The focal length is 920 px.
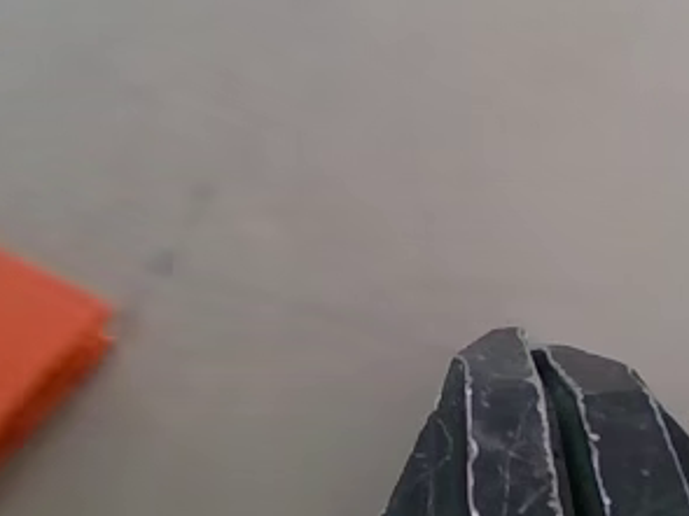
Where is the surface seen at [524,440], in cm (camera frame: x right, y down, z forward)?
(1.4, 1.4, 7.0)

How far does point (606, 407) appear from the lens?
0.239 feet

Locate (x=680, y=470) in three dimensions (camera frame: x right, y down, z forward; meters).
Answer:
(0.025, 0.016, 0.067)

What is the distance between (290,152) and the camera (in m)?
0.131

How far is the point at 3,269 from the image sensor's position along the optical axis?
0.382 ft

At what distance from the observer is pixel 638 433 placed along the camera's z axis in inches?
2.76

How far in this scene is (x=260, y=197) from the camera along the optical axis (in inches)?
4.97

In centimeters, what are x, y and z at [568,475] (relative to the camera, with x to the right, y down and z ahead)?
(1.7, 1.7, 6.9)

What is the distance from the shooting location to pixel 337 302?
11.2cm

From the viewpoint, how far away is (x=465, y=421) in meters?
0.073

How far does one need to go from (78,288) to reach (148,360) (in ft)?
0.045

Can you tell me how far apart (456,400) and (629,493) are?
0.055 feet

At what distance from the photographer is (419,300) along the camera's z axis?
0.112 meters

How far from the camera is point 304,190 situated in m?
0.126
